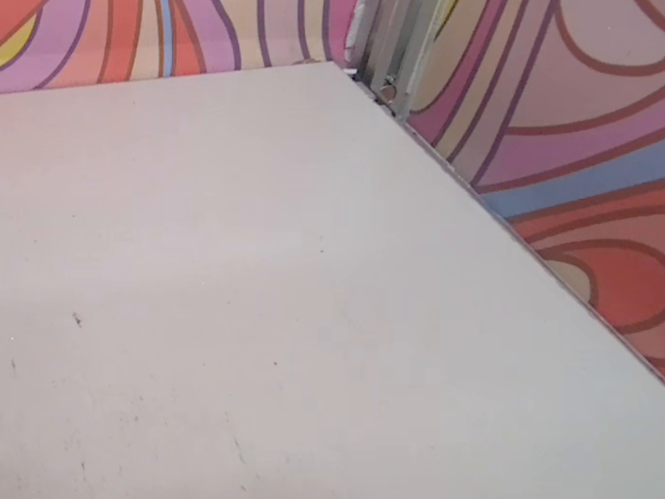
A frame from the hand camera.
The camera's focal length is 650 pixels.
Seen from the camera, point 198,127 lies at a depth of 0.367 m.
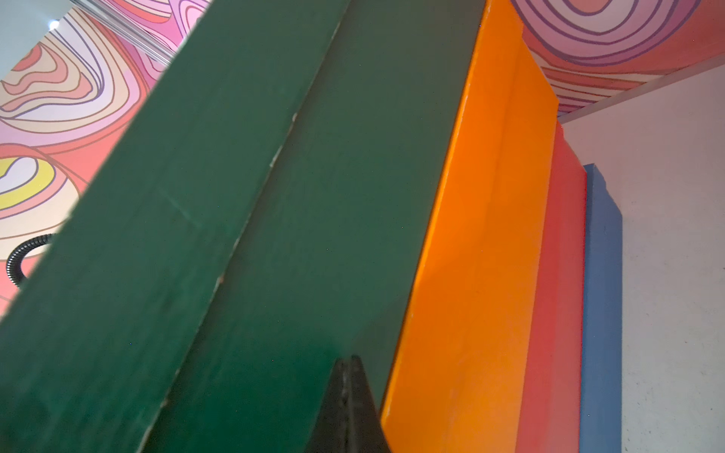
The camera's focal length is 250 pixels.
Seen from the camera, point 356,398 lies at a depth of 0.072 m.
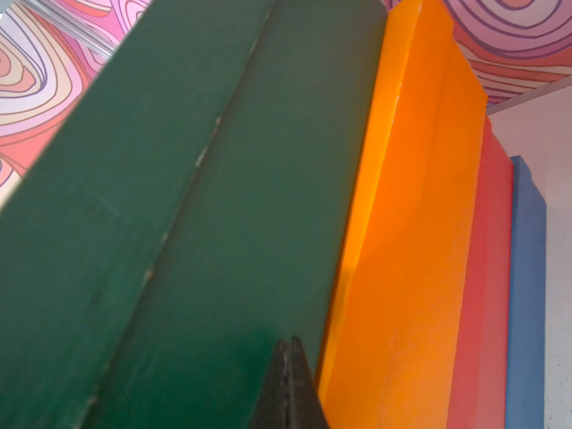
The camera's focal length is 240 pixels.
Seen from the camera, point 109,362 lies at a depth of 0.067 m.
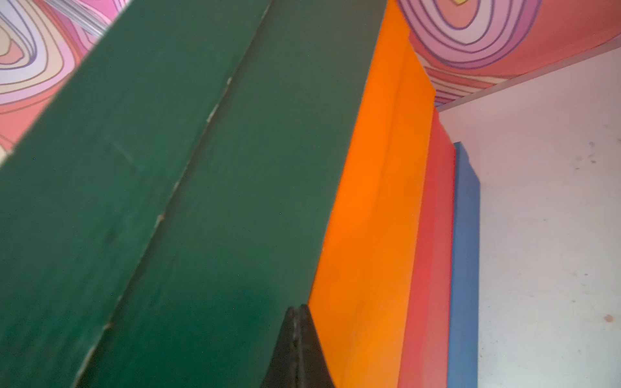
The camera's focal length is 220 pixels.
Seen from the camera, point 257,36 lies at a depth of 0.108 m.
